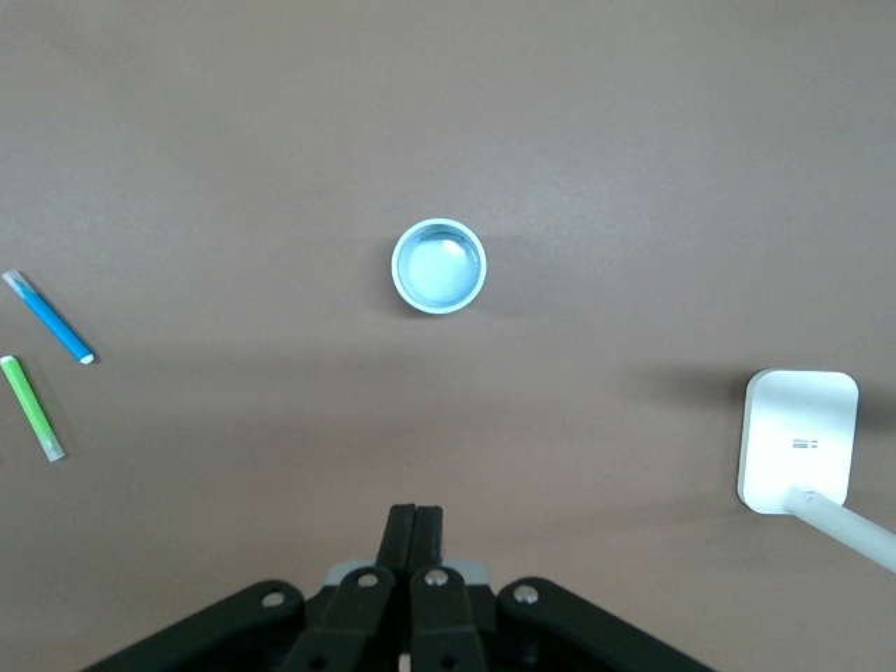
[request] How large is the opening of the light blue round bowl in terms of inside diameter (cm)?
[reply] about 8.0 cm
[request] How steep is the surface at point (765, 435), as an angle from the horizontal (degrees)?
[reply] about 1°
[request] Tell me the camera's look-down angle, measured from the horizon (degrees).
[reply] about 83°
